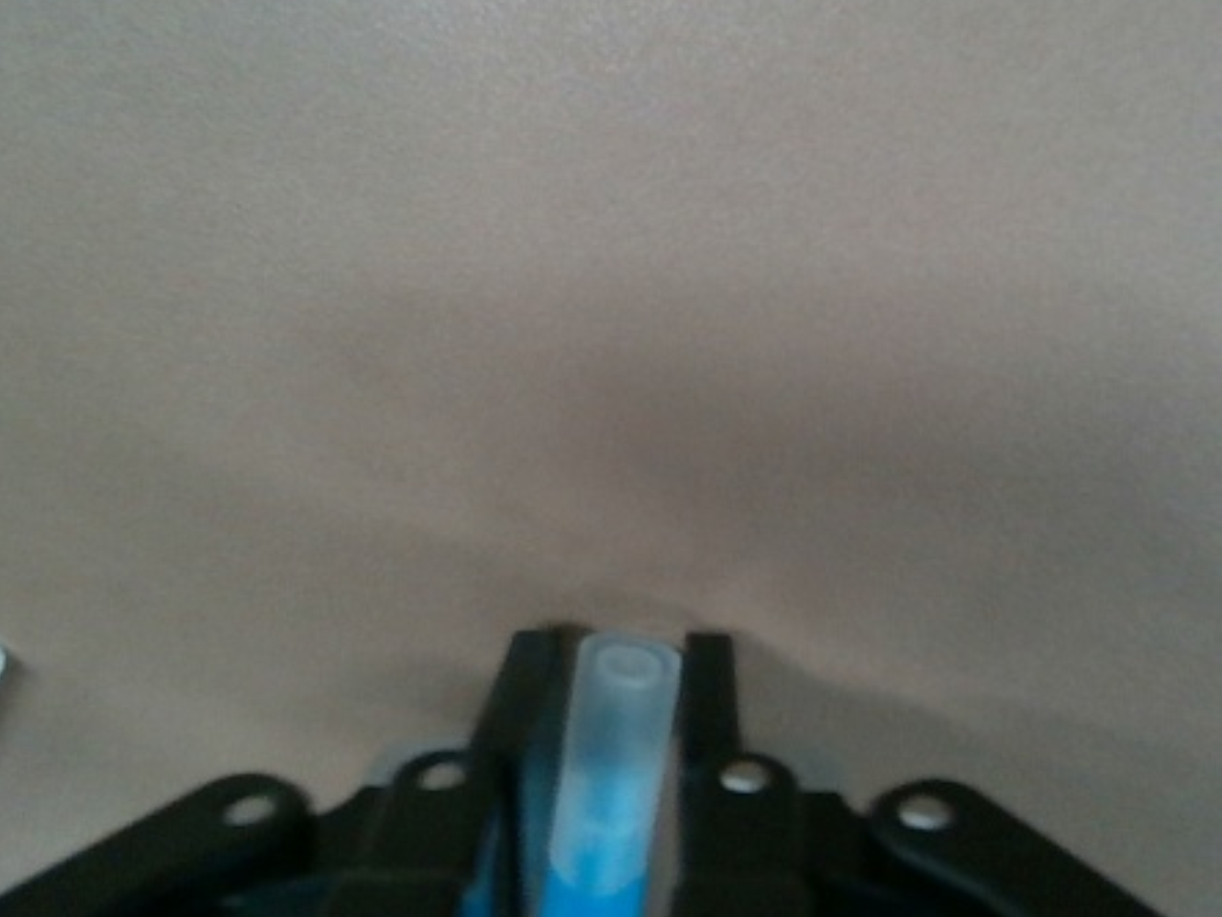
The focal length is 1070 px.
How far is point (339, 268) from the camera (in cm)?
15.3
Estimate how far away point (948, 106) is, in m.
0.146
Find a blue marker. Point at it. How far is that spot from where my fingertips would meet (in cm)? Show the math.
Where the fingertips would meet: at (630, 703), depth: about 16.4 cm
Blue marker: at (628, 681), depth: about 14.9 cm
Forward = object depth - fingertip depth = 14.9 - 16.4 = -1.5 cm
Right of the fingertips: about 0.1 cm
Down from the fingertips: about -0.8 cm
Distance = sqrt(forward^2 + right^2 + down^2) = sqrt((-1.5)^2 + 0.1^2 + (-0.8)^2) = 1.7 cm
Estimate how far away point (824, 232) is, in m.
0.150
